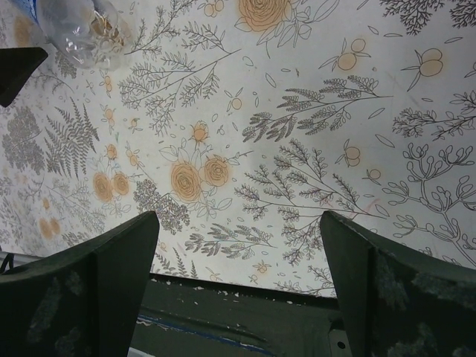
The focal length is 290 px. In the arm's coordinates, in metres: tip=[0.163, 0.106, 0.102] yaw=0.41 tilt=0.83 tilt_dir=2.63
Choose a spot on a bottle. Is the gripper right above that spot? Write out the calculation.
Bottle: at (88, 30)
Where the gripper would land: (305, 182)
Offset right in the image ≈ -0.178 m
Offset up in the image ≈ 0.122 m
Image right, in the arm's axes = (cos(yaw), sin(yaw)) = (cos(0.41), sin(0.41)) = (0.917, 0.399)
Image up, in the arm's axes = (-sin(yaw), cos(yaw)) = (-0.399, 0.917)
Move = offset right · image right + offset up · image up = -0.178 · (0.917, 0.399) + 0.122 · (-0.399, 0.917) = (-0.212, 0.041) m
New position = tip + move = (0.163, 0.106) + (-0.212, 0.041) = (-0.049, 0.147) m
Length of the move = √((-0.212)² + 0.041²) = 0.216 m
Lined up (within 0.02 m)? 0.216 ≥ 0.02, so no
